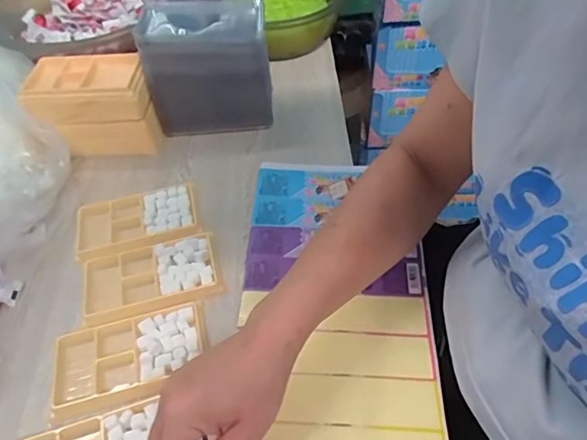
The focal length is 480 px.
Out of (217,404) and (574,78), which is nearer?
(574,78)

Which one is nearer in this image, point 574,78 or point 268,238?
point 574,78

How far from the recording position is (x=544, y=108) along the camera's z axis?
0.25m

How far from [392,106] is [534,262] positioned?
67.1 centimetres

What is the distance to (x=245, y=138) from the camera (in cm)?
61.4

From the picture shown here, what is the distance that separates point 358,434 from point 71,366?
25.1 cm

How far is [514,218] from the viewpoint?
27.8cm

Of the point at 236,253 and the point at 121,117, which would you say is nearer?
the point at 236,253

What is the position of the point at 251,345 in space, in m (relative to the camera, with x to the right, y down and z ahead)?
(-0.029, 0.085, 0.324)

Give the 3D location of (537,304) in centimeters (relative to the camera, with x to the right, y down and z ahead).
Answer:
(13.9, 4.8, 27.2)

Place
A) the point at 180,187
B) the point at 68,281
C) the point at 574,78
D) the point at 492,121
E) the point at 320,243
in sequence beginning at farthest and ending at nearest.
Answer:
the point at 180,187, the point at 68,281, the point at 320,243, the point at 492,121, the point at 574,78

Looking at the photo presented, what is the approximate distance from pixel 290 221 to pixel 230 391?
9.23 inches

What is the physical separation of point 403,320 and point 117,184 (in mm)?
371

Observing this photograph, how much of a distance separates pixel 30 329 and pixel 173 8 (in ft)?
1.28

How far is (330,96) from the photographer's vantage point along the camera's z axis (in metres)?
0.66

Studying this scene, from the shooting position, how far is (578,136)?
244 millimetres

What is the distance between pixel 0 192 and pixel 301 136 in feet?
1.14

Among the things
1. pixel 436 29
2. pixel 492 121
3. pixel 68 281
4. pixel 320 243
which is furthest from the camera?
pixel 68 281

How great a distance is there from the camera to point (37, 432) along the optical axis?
1.269 feet

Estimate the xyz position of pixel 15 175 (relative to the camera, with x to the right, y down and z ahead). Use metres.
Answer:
(-0.311, -0.050, 0.535)

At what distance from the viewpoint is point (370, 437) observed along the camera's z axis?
1.193 ft

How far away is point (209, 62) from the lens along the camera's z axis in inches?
21.50

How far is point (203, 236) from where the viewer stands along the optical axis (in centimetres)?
49.7
